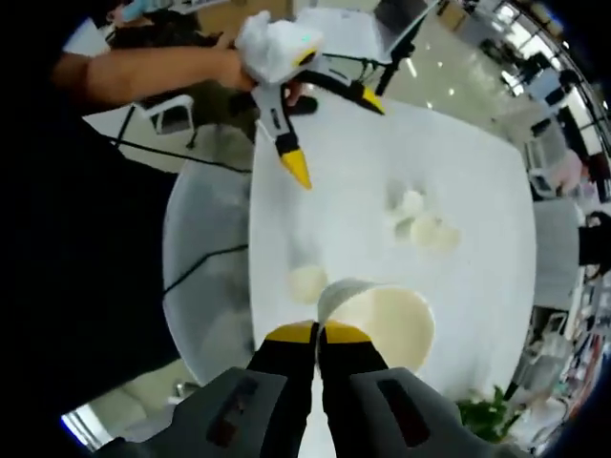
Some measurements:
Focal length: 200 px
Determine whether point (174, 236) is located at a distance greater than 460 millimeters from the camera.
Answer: No.
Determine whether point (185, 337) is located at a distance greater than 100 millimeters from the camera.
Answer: Yes.
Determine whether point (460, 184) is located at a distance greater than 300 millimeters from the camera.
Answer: Yes.
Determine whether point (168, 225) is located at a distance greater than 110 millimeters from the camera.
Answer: Yes.
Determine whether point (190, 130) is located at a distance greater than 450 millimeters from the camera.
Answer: Yes.
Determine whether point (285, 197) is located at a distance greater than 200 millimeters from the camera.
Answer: Yes.
